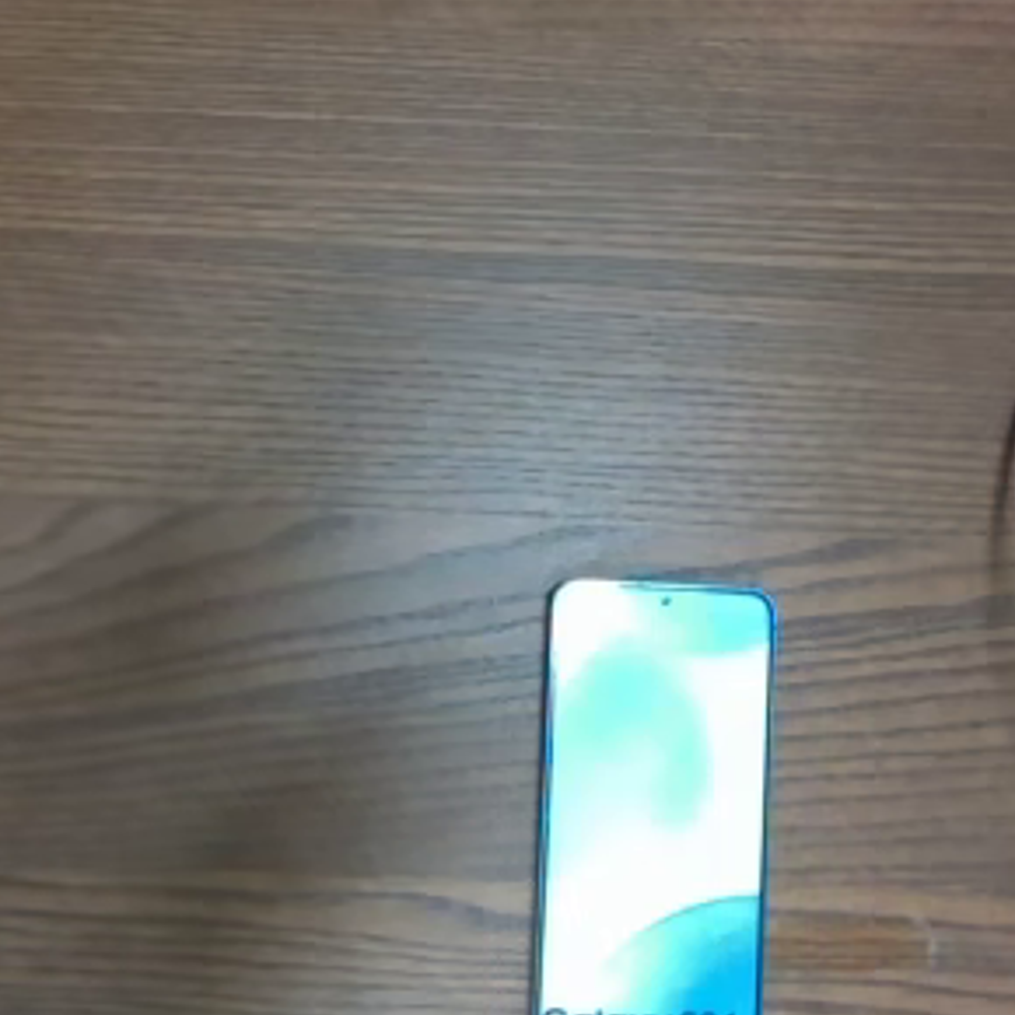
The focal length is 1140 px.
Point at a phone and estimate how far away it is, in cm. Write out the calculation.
Pixel: (663, 645)
Endpoints: (544, 821), (765, 829)
Size in the image = √((765 - 544)² + (829 - 821)²) = 221 px
Real size ≈ 7.3 cm
Distance = focal length × real size / size in the image = 1140 × 7.3 / 221 = 37.7 cm
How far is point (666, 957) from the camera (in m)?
0.371
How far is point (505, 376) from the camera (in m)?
0.385
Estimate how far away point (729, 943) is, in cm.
37.3
